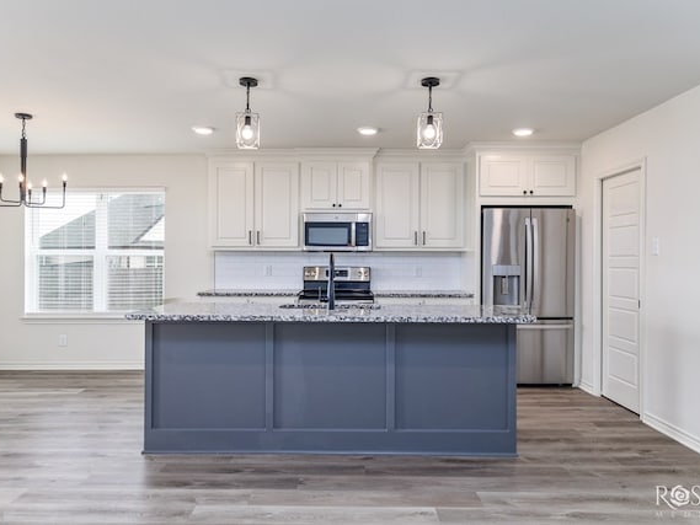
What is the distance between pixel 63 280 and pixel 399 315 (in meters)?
4.33

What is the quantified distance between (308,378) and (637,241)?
2844 mm

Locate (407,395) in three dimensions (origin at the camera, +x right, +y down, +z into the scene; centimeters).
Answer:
(36, 82, 309)

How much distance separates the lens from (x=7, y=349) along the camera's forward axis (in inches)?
212

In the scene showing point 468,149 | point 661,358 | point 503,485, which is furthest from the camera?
point 468,149

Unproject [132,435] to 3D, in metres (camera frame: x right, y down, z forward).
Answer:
(-1.48, 1.18, 3.37)

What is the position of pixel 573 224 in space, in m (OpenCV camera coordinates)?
(2.14, -0.36, 4.81)

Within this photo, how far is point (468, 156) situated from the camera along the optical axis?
5.18 m

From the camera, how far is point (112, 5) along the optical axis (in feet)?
7.24

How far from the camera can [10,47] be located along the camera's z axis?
2.64 metres

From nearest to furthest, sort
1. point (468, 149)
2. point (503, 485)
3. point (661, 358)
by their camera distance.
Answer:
1. point (503, 485)
2. point (661, 358)
3. point (468, 149)

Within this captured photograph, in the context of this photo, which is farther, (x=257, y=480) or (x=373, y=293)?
(x=373, y=293)

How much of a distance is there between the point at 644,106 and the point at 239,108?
3005 mm

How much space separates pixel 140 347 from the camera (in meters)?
5.40

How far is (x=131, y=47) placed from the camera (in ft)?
8.68

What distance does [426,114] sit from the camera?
2925 mm

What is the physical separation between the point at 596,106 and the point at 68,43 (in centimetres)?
349

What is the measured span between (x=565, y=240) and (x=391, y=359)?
2607 mm

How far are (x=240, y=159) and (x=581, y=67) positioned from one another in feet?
11.0

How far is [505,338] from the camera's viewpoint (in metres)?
3.08

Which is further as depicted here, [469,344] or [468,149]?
[468,149]

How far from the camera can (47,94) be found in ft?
11.2
